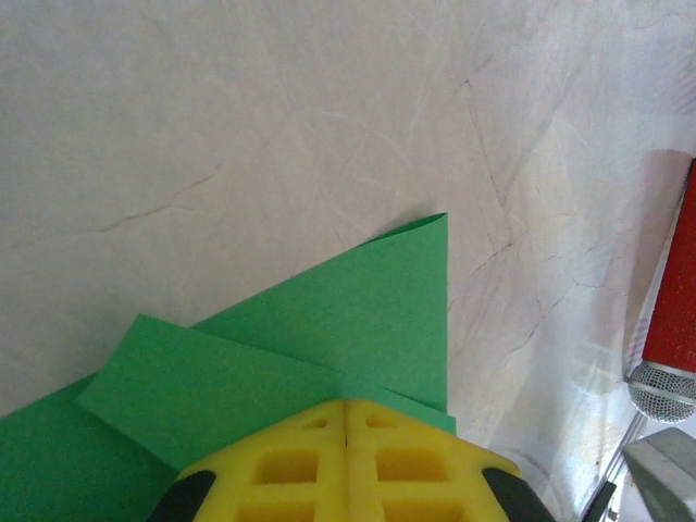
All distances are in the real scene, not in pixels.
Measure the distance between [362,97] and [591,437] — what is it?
348mm

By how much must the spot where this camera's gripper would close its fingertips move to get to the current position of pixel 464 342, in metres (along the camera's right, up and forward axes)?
(0.037, 0.011, 0.038)

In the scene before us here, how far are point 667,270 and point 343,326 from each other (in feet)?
1.32

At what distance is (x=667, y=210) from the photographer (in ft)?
1.12

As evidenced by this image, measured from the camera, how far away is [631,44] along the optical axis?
7.23 inches

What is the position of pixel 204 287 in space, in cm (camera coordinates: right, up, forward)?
(-2.1, -0.4, 6.5)

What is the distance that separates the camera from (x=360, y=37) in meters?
0.07

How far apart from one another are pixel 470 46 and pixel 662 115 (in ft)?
0.76

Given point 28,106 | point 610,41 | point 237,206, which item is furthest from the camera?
point 610,41

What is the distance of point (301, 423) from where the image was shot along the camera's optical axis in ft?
0.26

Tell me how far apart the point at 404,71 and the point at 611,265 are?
0.22 meters

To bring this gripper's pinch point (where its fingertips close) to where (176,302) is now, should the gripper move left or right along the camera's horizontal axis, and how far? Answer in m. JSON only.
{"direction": "left", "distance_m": 0.025}

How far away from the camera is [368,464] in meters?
0.07

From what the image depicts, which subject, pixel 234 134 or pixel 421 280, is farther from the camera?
pixel 421 280

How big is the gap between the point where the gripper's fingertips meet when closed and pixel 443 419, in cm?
4.3

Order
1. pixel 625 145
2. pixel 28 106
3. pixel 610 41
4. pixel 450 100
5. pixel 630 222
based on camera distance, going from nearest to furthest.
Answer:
pixel 28 106 < pixel 450 100 < pixel 610 41 < pixel 625 145 < pixel 630 222

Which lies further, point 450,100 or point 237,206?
point 450,100

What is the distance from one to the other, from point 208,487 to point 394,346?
5.3 centimetres

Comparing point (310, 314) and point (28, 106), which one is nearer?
point (28, 106)

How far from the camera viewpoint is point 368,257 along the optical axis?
0.291ft

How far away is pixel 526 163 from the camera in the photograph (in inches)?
5.30

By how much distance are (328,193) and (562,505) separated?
13.01 inches

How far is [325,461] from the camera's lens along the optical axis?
0.218 feet

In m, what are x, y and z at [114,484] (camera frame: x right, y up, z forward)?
(-0.033, -0.032, 0.061)

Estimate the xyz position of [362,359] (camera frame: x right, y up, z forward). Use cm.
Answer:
(0.5, -2.1, 9.4)

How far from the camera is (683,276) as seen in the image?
358mm

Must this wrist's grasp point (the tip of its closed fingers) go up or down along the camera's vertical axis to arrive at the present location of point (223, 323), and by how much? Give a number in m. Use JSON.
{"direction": "up", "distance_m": 0.025}
